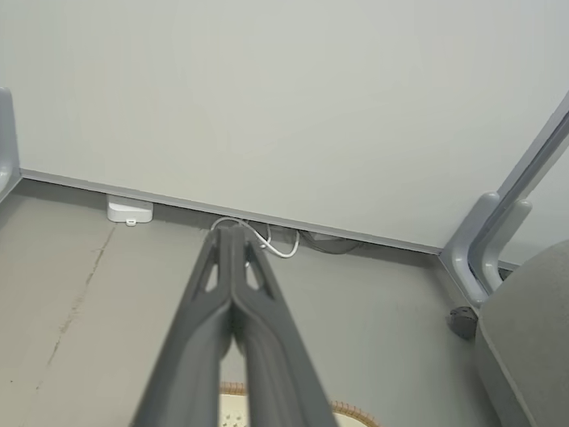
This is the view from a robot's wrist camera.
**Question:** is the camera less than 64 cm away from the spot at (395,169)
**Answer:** No.

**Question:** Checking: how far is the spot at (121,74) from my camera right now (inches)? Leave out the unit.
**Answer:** 25.1

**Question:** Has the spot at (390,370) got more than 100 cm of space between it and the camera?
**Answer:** No.

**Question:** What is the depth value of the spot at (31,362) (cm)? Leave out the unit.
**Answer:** 52.6

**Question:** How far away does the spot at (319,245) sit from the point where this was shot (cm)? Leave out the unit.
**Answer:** 93.2

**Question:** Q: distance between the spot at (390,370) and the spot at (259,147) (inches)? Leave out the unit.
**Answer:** 18.2

